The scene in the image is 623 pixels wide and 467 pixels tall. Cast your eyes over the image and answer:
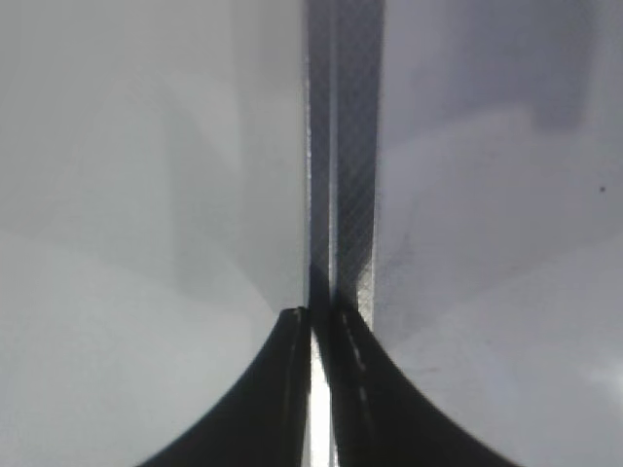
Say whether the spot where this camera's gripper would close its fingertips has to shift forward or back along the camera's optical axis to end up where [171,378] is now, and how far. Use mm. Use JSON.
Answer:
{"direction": "forward", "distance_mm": 23}

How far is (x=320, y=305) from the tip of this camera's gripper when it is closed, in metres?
0.02

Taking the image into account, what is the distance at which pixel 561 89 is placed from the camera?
0.12 meters

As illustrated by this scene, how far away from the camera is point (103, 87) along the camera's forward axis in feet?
0.39

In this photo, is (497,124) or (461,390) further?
(461,390)

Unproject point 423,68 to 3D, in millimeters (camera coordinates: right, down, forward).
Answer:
(27, -36, 115)

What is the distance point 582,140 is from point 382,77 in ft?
0.18

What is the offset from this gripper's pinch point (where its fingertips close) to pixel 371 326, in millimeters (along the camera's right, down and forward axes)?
(14, -5, 15)

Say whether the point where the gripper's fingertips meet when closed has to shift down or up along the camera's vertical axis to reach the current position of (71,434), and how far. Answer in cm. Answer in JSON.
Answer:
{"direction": "down", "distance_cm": 3.1}

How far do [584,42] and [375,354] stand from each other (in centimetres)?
8.9

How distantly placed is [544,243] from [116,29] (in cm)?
12.1

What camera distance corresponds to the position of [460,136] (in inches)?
4.75

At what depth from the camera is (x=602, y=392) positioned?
14.5cm

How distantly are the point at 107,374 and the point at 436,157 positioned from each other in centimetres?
11.2

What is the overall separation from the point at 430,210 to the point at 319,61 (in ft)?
0.15

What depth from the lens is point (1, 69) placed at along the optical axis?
115 millimetres

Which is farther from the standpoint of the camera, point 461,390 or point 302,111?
point 461,390

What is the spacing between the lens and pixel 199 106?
12.0 cm

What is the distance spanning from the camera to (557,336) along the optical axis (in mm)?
139

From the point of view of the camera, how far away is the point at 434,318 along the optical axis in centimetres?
13.5

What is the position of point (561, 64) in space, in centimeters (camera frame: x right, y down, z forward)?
(6.0, -3.7, 11.7)

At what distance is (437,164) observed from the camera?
122 millimetres

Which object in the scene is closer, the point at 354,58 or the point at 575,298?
the point at 354,58

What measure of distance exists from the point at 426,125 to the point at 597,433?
0.367 ft

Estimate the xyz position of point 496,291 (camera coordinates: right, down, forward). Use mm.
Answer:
(51, 21, 134)
